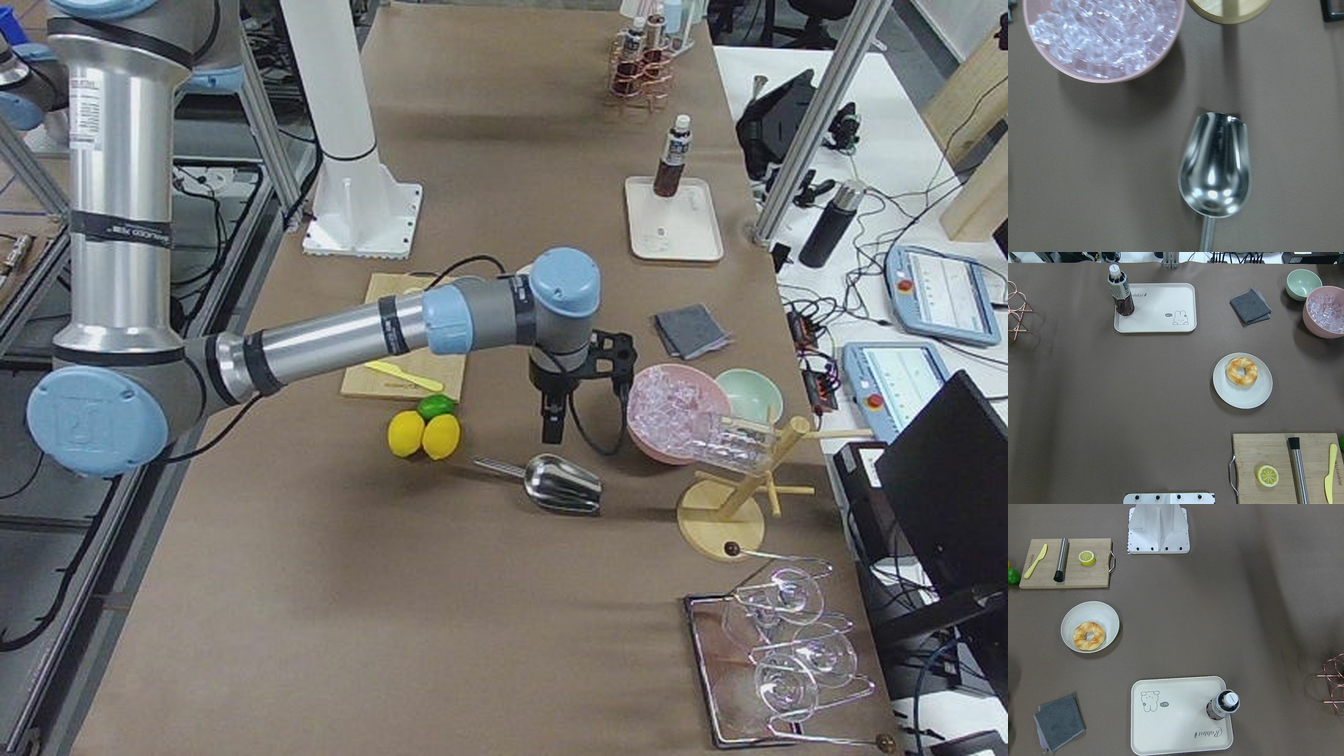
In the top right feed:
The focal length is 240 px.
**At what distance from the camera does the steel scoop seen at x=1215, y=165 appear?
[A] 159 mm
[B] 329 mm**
B

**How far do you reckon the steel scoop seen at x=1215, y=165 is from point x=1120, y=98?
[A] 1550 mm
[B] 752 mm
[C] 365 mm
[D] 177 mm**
D

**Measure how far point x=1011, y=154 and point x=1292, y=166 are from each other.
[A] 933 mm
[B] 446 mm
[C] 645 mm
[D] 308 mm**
B

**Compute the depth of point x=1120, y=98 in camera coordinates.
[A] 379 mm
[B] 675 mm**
A

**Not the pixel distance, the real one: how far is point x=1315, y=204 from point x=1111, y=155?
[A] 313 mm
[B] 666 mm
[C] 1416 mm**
A

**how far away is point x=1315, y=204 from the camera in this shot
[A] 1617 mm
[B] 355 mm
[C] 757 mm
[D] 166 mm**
B

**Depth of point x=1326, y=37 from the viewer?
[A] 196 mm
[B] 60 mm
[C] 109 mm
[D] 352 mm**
D

